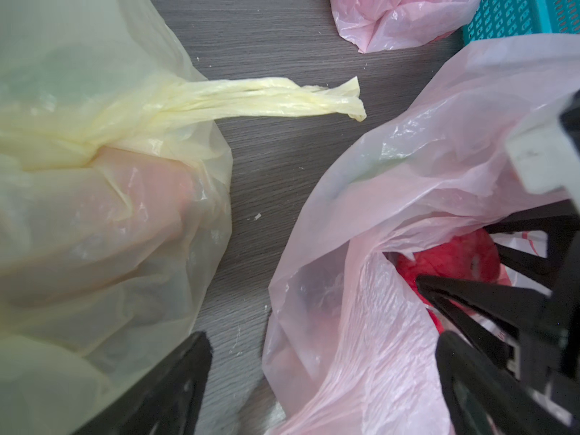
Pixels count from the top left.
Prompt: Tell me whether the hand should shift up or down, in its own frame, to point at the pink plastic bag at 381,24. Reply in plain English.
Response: For pointing at the pink plastic bag at 381,24, the required vertical shift in the gripper frame is up.

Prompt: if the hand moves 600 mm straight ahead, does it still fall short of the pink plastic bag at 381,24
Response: nope

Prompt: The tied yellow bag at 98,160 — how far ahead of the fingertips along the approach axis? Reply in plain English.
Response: Ignoring sideways offset, the tied yellow bag at 98,160 is ahead of the fingertips along the tool axis by 49 mm.

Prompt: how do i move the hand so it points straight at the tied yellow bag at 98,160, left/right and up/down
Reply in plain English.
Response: To line the gripper up with the tied yellow bag at 98,160, it should move 102 mm to the left and 56 mm up.

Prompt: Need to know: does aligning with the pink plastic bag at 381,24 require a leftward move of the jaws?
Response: nope

